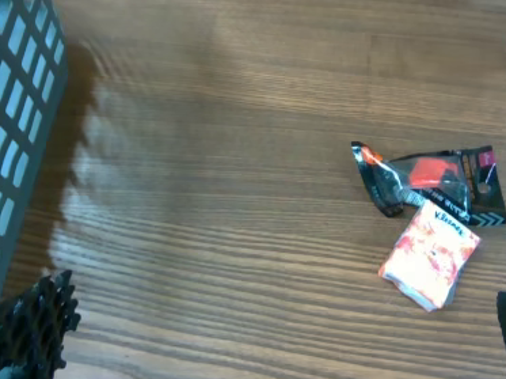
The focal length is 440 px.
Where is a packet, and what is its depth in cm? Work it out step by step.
Position in the image: (449, 178)
Edges: (364, 181), (499, 187)
Apparent size = sqrt((499 - 364)^2 + (187 - 181)^2) = 135 px
Real size: about 12.5 cm
Depth = focal length * real size / apparent size = 440 * 12.5 / 135 = 40.7 cm
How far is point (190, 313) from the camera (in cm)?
34.8
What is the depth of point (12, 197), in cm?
32.4
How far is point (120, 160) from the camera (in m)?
0.392
